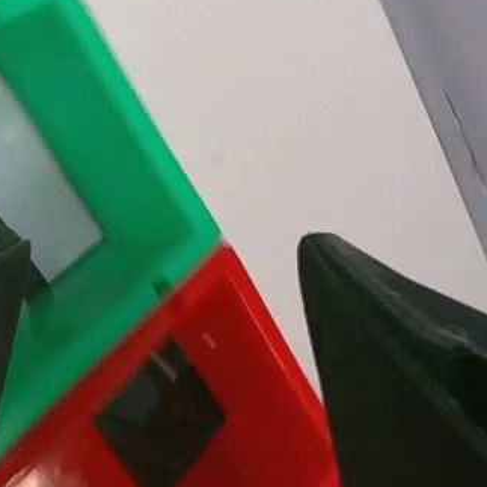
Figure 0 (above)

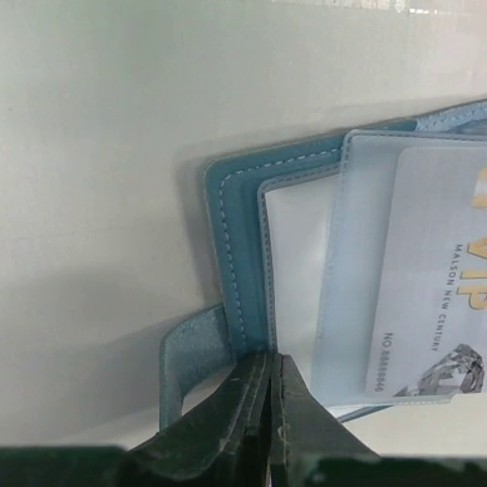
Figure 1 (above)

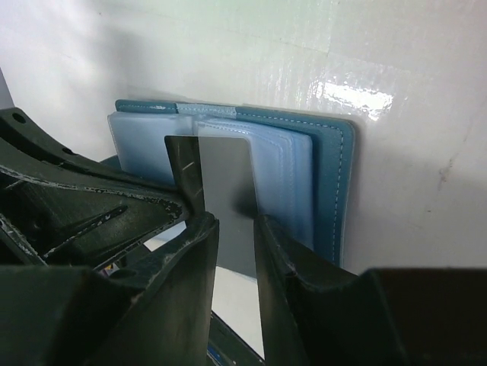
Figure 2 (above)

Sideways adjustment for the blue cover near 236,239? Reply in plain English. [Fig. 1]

Best guess: 0.8 centimetres left.

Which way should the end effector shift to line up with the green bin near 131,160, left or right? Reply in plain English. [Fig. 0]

For the green bin near 131,160, it's left.

